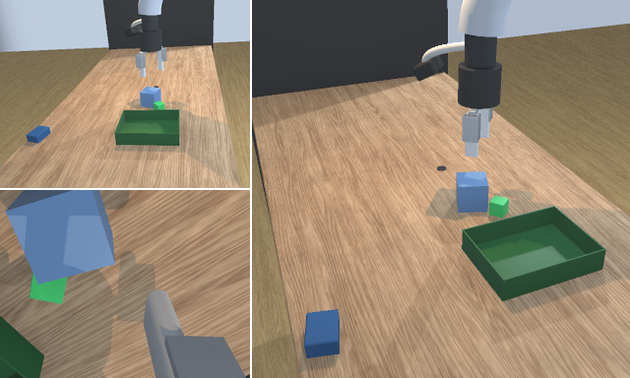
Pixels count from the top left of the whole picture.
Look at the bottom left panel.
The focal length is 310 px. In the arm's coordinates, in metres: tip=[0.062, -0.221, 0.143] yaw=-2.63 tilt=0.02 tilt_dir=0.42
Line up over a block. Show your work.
Block: at (63, 227)
Spot straight below the gripper: (74, 249)
Offset right in the picture ~ -0.007 m
Offset up in the picture ~ 0.014 m
Picture right, in the arm's axes = (cos(yaw), sin(yaw)) = (cos(-2.63), sin(-2.63)) = (-0.872, -0.490)
Picture up, in the arm's axes = (-sin(yaw), cos(yaw)) = (0.490, -0.872)
Move = offset right * picture right + offset up * picture up = -0.007 * (-0.872, -0.490) + 0.014 * (0.490, -0.872) = (0.013, -0.009) m
New position = tip + move = (0.062, -0.221) + (0.013, -0.009) = (0.075, -0.230) m
Distance to move = sqrt(0.013**2 + (-0.009)**2) = 0.016 m
Already lined up (within 0.02 m)? 0.016 < 0.02, so yes
